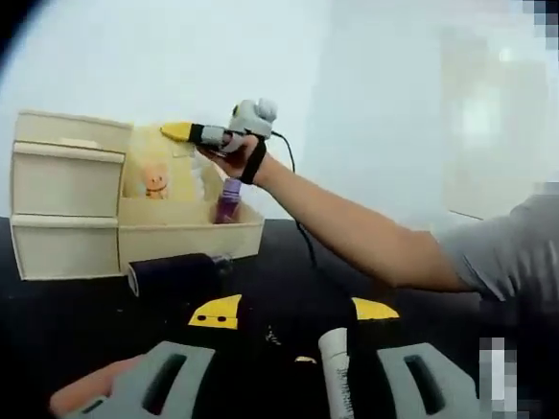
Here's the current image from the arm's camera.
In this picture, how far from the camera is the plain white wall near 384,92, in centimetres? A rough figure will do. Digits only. 53
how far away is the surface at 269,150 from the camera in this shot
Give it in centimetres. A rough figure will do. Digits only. 59
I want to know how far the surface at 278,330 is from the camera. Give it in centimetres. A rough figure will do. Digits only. 14
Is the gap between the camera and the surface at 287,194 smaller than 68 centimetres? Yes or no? Yes
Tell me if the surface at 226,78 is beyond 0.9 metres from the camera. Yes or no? No
